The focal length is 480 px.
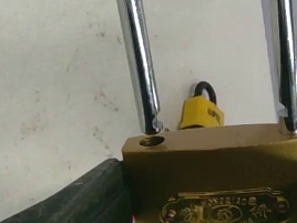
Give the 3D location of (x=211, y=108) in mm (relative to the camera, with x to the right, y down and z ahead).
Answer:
(63, -3, 472)

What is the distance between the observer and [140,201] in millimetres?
138

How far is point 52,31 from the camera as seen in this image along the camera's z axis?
0.35 metres

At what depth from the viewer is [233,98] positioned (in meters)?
0.57

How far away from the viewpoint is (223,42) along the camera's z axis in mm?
562

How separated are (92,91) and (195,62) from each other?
0.16 metres

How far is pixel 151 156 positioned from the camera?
5.25 inches

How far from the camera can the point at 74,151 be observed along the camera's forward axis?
35.8 centimetres

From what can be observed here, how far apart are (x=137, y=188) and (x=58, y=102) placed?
8.76 inches

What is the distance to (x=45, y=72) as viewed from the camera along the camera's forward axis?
34.4cm

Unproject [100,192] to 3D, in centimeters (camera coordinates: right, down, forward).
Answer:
(-1.1, 1.9, 11.8)

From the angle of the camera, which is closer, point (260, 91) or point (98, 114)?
point (98, 114)

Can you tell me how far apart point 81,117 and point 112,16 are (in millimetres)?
93

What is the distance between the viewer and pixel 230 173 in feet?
0.42

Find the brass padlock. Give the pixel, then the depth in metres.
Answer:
[223,216], 0.132 metres

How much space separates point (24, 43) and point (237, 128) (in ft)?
0.73
